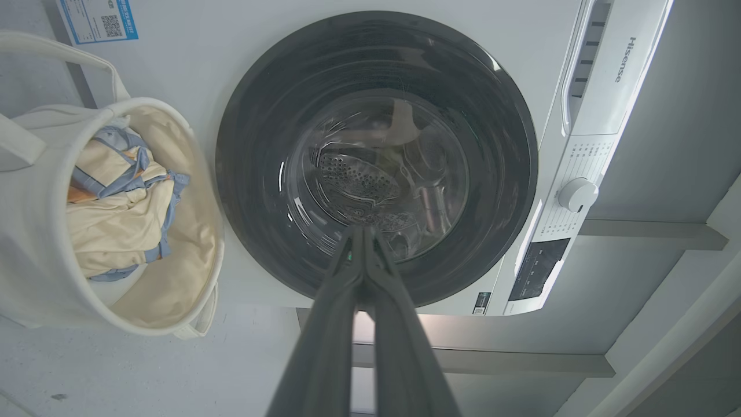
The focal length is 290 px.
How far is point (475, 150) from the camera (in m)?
0.408
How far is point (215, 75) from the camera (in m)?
0.401
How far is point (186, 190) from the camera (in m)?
0.479
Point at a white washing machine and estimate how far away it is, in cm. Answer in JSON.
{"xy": [191, 52], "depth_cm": 38.8}
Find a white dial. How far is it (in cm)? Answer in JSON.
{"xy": [576, 194], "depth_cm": 43.6}
